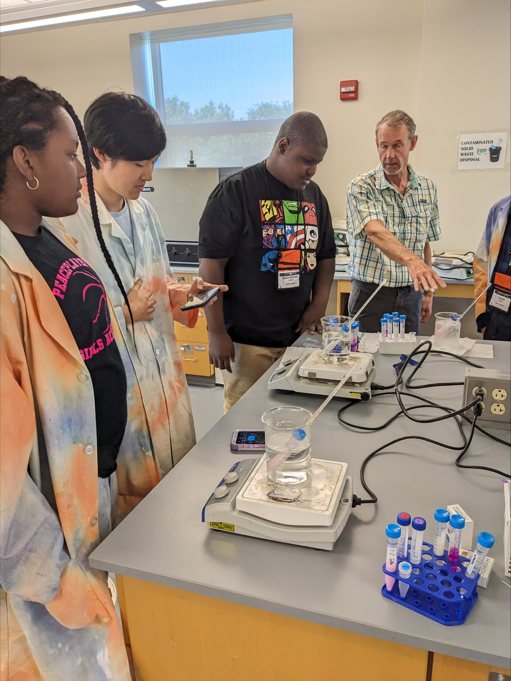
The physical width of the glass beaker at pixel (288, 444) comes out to 8 cm.
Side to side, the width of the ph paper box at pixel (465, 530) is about 4 cm.
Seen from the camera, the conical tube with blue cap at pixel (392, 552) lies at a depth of 100 cm.
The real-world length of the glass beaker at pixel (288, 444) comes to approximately 14 cm.
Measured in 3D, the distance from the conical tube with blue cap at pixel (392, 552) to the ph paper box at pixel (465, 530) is 14 cm.
